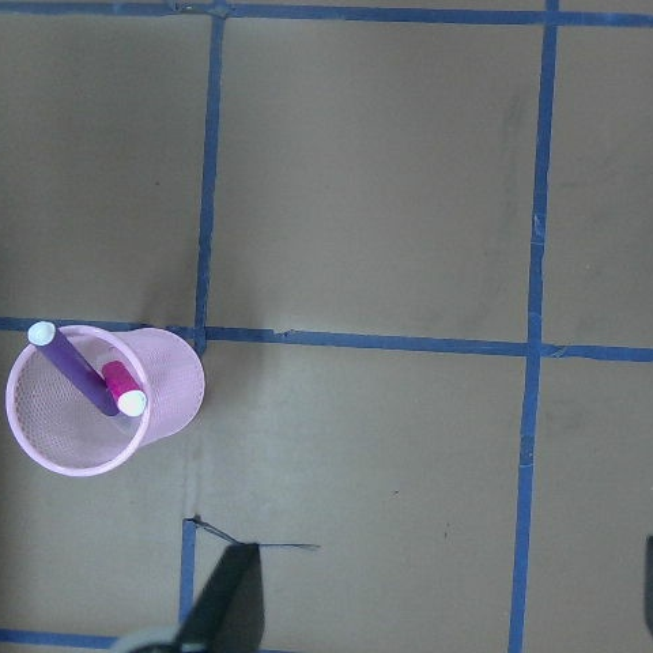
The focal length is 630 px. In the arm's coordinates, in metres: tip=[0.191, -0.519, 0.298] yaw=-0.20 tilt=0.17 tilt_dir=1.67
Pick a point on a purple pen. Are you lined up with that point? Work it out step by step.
Purple pen: at (44, 336)
Going straight down, the gripper lands at: (442, 426)
Offset right in the picture: about -0.196 m
Offset up in the picture: about 0.064 m
Picture right, in the arm's axes = (cos(yaw), sin(yaw)) = (cos(-0.20), sin(-0.20)) = (0.980, -0.199)
Picture up, in the arm's axes = (-sin(yaw), cos(yaw)) = (0.199, 0.980)
Move = offset right * picture right + offset up * picture up = -0.196 * (0.980, -0.199) + 0.064 * (0.199, 0.980) = (-0.179, 0.102) m
Target = tip + move = (0.191, -0.519) + (-0.179, 0.102) = (0.012, -0.417) m
Length of the move = sqrt((-0.179)^2 + 0.102^2) = 0.206 m
Lined up (within 0.02 m)? 0.206 >= 0.02, so no
